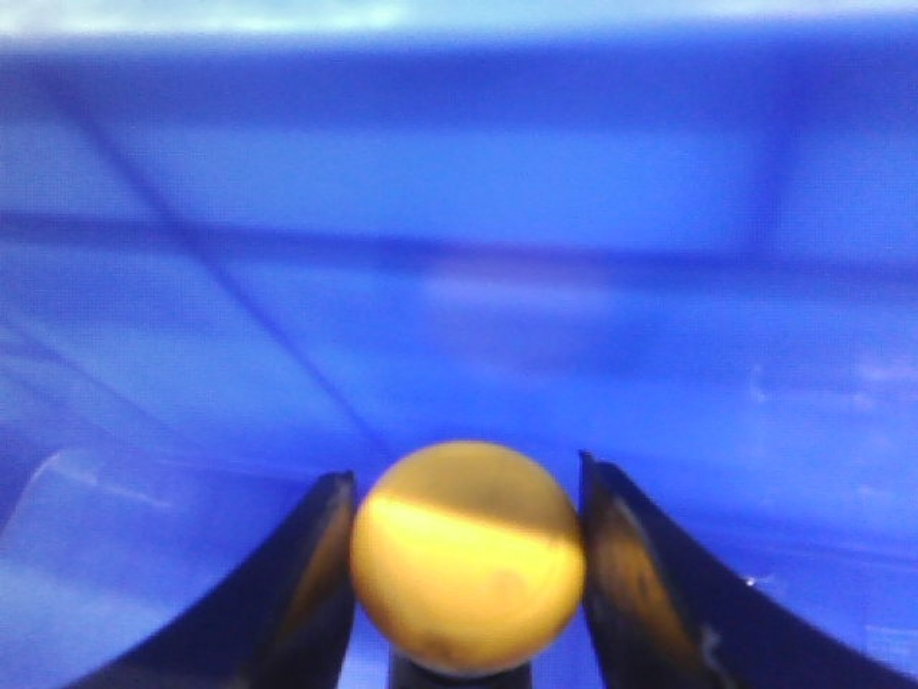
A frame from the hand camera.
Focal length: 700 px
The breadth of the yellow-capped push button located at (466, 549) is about 3.6 centimetres.
